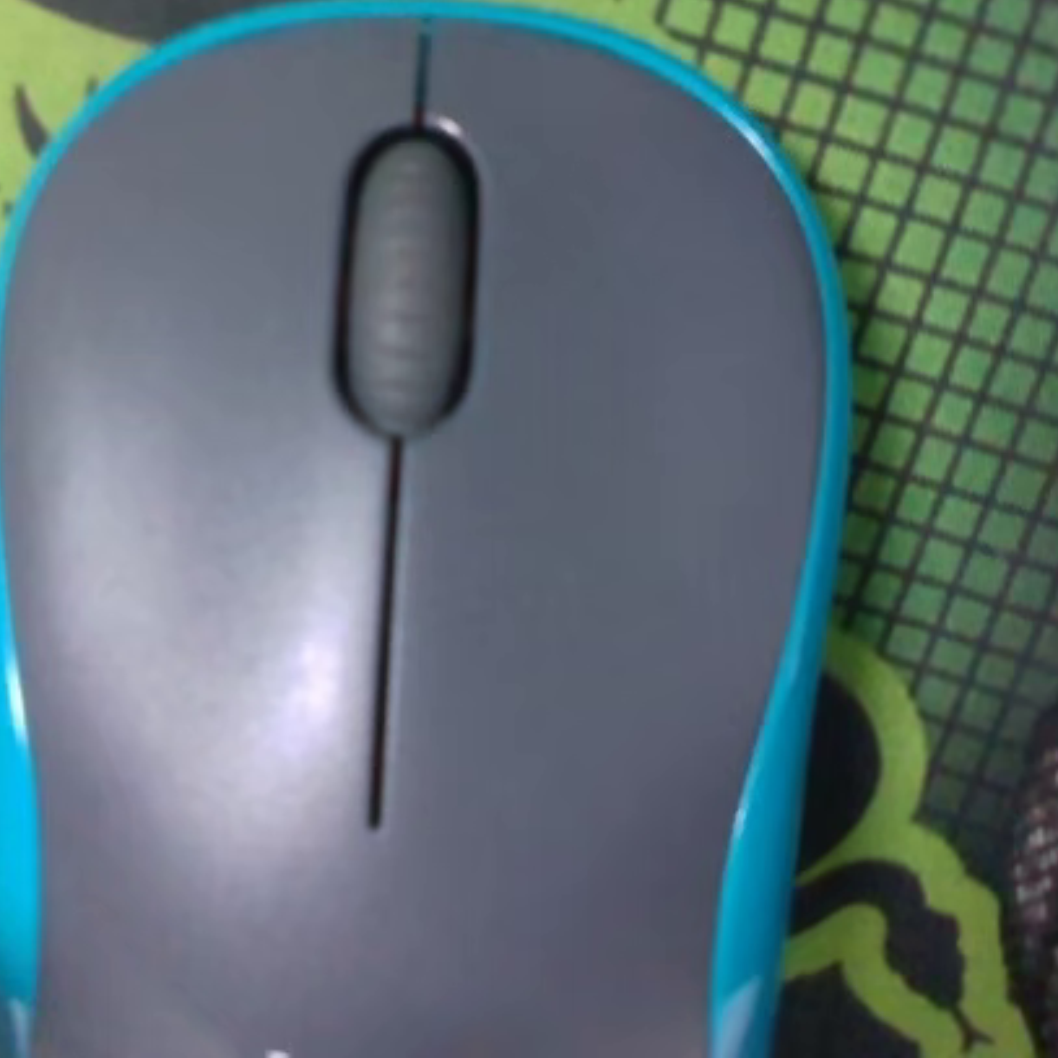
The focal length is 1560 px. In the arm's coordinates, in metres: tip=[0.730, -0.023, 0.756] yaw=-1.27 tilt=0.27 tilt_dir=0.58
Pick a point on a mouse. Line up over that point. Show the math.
Mouse: at (401, 562)
Where the gripper would land: (403, 845)
Offset right in the image: about 0.001 m
Offset up in the image: about 0.026 m
Image right, in the arm's axes = (cos(yaw), sin(yaw)) = (cos(-1.27), sin(-1.27)) = (0.296, -0.955)
Image up, in the arm's axes = (-sin(yaw), cos(yaw)) = (0.955, 0.296)
Move = offset right * image right + offset up * image up = 0.001 * (0.296, -0.955) + 0.026 * (0.955, 0.296) = (0.025, 0.007) m
New position = tip + move = (0.730, -0.023) + (0.025, 0.007) = (0.755, -0.016) m
Distance to move = sqrt(0.025^2 + 0.007^2) = 0.026 m
Lined up to begin with (within 0.02 m)? 0.026 >= 0.02, so no
